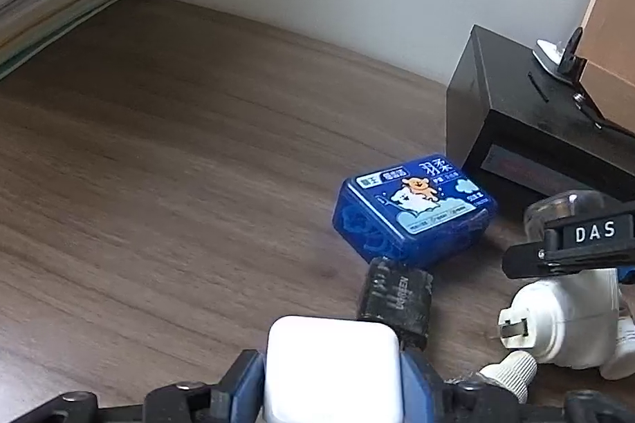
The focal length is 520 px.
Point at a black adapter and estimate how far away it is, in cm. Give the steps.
Position in the image: (396, 301)
Opposite edges: (361, 293), (429, 314)
Apparent size = √((429 - 361)² + (314 - 293)²) = 71 px
Real size ≈ 3.4 cm
Distance = focal length · real size / apparent size = 520 · 3.4 / 71 = 24.9 cm
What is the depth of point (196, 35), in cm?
44.2
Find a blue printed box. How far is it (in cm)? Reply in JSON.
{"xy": [414, 211], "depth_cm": 28.0}
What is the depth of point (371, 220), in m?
0.275
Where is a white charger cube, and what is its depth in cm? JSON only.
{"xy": [330, 373], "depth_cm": 13.7}
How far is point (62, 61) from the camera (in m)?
0.357
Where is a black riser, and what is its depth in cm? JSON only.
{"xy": [508, 124], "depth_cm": 30.9}
